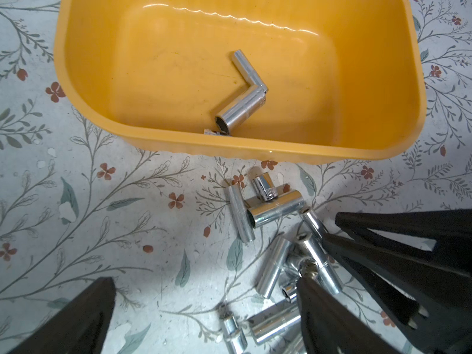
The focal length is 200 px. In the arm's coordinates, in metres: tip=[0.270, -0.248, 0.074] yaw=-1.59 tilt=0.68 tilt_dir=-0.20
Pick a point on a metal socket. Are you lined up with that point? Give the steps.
Metal socket: at (288, 203)
Where the gripper would land if it went straight down: (199, 258)
Gap right in the image ≈ 0.076 m
Gap up in the image ≈ 0.042 m
Image right, in the arm's axes = (cos(yaw), sin(yaw)) = (cos(-1.59), sin(-1.59)) = (-0.019, -1.000)
Image up, in the arm's axes = (-sin(yaw), cos(yaw)) = (1.000, -0.019)
Move = gap right * image right + gap up * image up = 0.076 * (-0.019, -1.000) + 0.042 * (1.000, -0.019) = (0.041, -0.077) m
New position = tip + move = (0.270, -0.248) + (0.041, -0.077) = (0.311, -0.325) m
Length of the move = sqrt(0.041^2 + (-0.077)^2) = 0.087 m
Lined up (within 0.02 m)? 0.087 >= 0.02, so no
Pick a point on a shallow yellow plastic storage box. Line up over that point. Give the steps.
Shallow yellow plastic storage box: at (149, 75)
Where the gripper would land if it went straight down: (199, 258)
Gap right in the image ≈ -0.047 m
Gap up in the image ≈ 0.151 m
Image right, in the arm's axes = (cos(yaw), sin(yaw)) = (cos(-1.59), sin(-1.59)) = (-0.019, -1.000)
Image up, in the arm's axes = (-sin(yaw), cos(yaw)) = (1.000, -0.019)
Move = gap right * image right + gap up * image up = -0.047 * (-0.019, -1.000) + 0.151 * (1.000, -0.019) = (0.152, 0.044) m
New position = tip + move = (0.270, -0.248) + (0.152, 0.044) = (0.422, -0.204) m
Length of the move = sqrt(0.152^2 + 0.044^2) = 0.158 m
Lined up already (within 0.02 m)? 0.158 >= 0.02, so no
